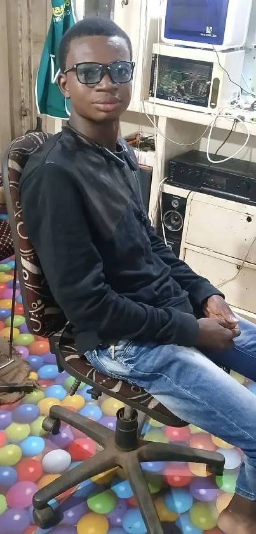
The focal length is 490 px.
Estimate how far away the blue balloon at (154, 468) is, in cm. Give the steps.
Endpoints: (141, 466), (164, 466)
Physical span ≈ 6.7 cm
Apparent span = 164 - 141 = 23 px
Distance = focal length × physical span / apparent span = 490 × 6.7 / 23 = 142.7 cm
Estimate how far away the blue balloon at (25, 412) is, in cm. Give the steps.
Endpoints: (12, 413), (39, 413)
Physical span ≈ 8.6 cm
Apparent span = 39 - 12 = 27 px
Distance = focal length × physical span / apparent span = 490 × 8.6 / 27 = 156.1 cm
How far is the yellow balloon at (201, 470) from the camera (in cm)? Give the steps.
Endpoints: (189, 470), (211, 473)
Physical span ≈ 6.1 cm
Apparent span = √((211 - 189)² + (473 - 470)²) = 22 px
Distance = focal length × physical span / apparent span = 490 × 6.1 / 22 = 135.9 cm
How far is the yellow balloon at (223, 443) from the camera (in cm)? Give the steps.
Endpoints: (211, 435), (234, 447)
Physical span ≈ 8.1 cm
Apparent span = √((234 - 211)² + (447 - 435)²) = 26 px
Distance = focal length × physical span / apparent span = 490 × 8.1 / 26 = 152.7 cm
